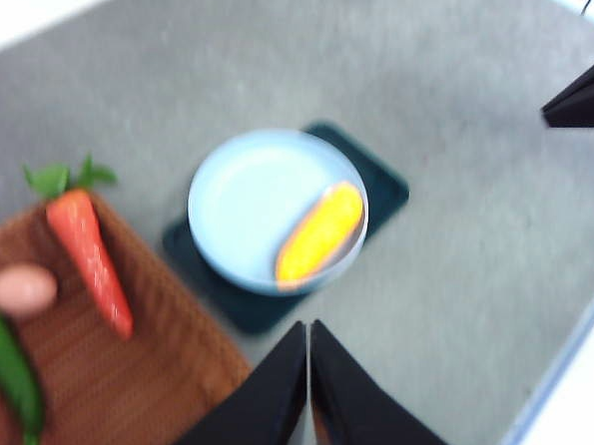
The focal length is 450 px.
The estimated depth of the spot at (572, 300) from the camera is 50.3 centimeters.
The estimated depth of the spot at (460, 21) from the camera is 74.7 centimeters.
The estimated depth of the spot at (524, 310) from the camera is 49.3 centimeters.
